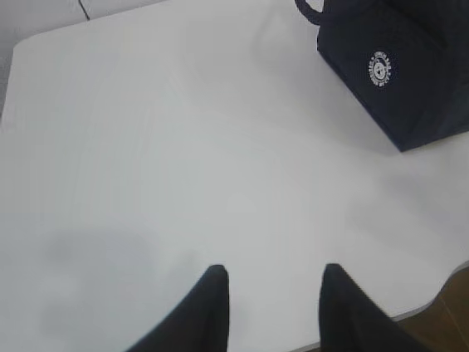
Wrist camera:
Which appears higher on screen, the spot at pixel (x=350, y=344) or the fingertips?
The fingertips are higher in the picture.
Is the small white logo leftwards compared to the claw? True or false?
False
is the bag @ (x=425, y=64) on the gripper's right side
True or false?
True
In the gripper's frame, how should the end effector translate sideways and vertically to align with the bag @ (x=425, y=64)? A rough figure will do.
Aligning the claw with the bag @ (x=425, y=64) in the gripper frame takes 14 cm right and 5 cm up.
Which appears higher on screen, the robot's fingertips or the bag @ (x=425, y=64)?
The bag @ (x=425, y=64) is higher in the picture.
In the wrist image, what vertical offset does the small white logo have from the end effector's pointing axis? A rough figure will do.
In tool coordinates, the vertical delta from the gripper's pointing axis to the small white logo is 4 cm up.
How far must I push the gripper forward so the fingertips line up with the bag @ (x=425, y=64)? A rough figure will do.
Along where the gripper points, the separation between its tips and the bag @ (x=425, y=64) is 28 cm.
